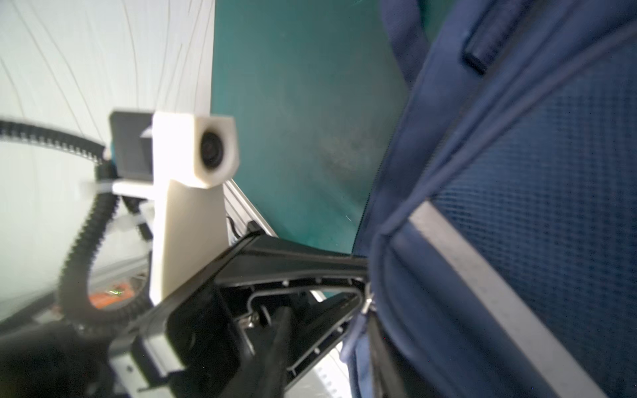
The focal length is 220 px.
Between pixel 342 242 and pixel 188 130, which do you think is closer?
pixel 188 130

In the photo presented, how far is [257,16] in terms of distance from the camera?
10.51 inches

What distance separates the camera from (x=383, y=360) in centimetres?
6.8

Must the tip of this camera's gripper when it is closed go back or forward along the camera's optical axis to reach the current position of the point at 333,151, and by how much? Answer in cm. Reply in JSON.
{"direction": "forward", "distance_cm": 14.0}

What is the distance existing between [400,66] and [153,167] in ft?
0.587

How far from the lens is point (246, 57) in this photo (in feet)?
0.977

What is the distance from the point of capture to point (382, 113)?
0.193m

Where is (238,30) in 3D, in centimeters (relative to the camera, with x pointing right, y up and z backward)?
(-10.6, 20.8, -29.6)

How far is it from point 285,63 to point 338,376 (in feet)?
1.261

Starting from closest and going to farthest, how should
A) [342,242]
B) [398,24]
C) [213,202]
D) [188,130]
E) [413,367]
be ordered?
[413,367] → [188,130] → [213,202] → [398,24] → [342,242]

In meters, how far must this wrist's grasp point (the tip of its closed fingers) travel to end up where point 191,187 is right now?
0.087

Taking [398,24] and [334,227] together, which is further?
[334,227]

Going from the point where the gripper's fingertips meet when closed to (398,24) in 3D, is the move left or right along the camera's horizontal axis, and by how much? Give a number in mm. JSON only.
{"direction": "right", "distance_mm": 60}

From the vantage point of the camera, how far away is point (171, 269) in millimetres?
105

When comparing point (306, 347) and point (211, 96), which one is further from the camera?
point (211, 96)

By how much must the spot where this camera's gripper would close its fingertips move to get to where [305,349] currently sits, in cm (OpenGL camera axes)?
(-0.6, -1.4, -0.6)

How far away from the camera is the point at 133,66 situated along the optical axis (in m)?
0.311

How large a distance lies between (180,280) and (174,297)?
13mm

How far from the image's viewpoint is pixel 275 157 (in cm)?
30.1

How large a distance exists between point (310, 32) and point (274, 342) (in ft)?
0.821

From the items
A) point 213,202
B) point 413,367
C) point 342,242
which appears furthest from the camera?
point 342,242

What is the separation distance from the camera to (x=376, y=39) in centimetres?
18.3

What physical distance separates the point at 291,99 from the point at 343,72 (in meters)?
0.076

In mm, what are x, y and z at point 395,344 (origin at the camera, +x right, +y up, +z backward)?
(25, -44, -71)

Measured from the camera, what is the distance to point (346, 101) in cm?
21.3

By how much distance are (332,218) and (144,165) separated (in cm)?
18.1

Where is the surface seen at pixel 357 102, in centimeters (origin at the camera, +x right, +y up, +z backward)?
(3.6, 8.2, -20.6)
